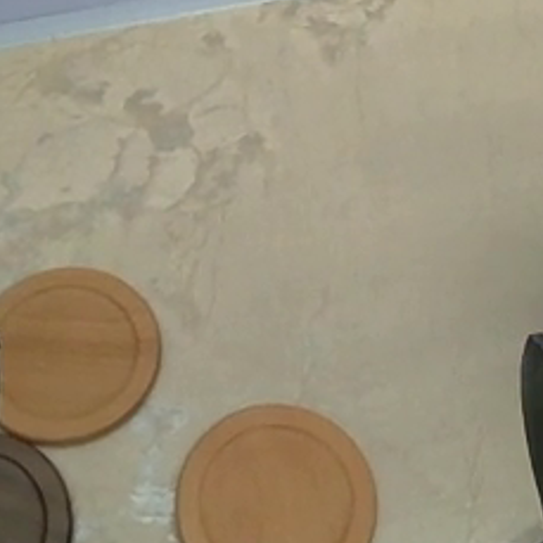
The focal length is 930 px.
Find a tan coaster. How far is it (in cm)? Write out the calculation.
Location: (276, 484)
Endpoints: (179, 507), (375, 507)
Size in the image = 375 - 179 = 196 px
Physical size ≈ 8.8 cm
Distance = focal length · physical size / size in the image = 930 · 8.8 / 196 = 41.8 cm
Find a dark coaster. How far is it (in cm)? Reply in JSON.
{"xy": [17, 539], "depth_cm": 39.4}
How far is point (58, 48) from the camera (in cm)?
55.0
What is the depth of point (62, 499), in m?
0.41
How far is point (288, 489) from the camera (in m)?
0.42
